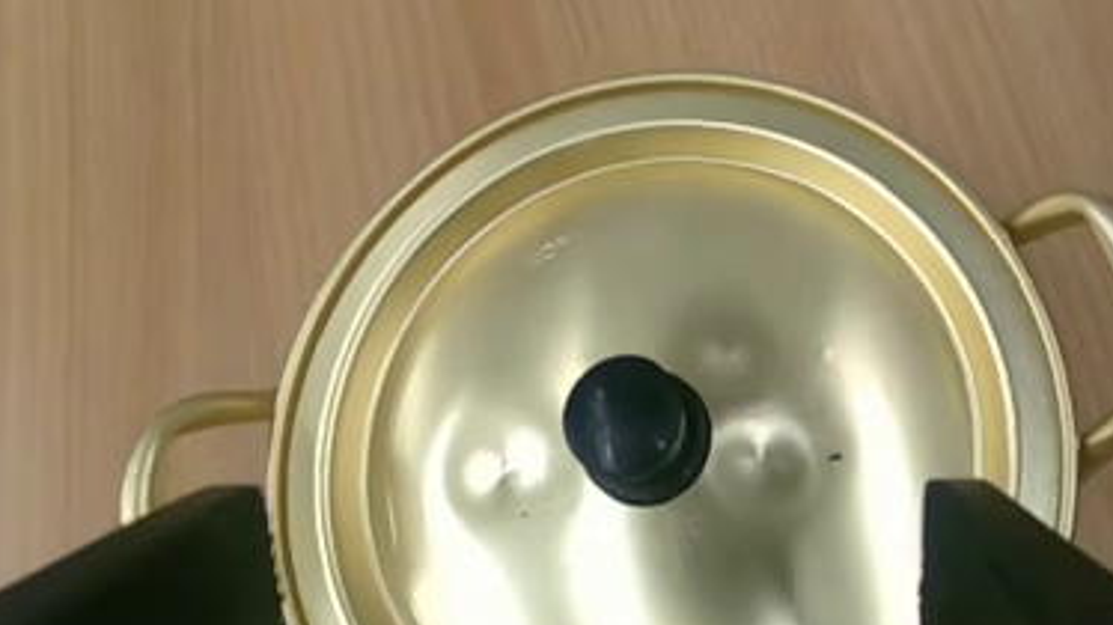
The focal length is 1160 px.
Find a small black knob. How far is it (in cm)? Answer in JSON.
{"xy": [632, 415], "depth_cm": 23.1}
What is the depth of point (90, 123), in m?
0.380
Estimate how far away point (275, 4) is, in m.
0.388
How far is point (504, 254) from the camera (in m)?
0.273
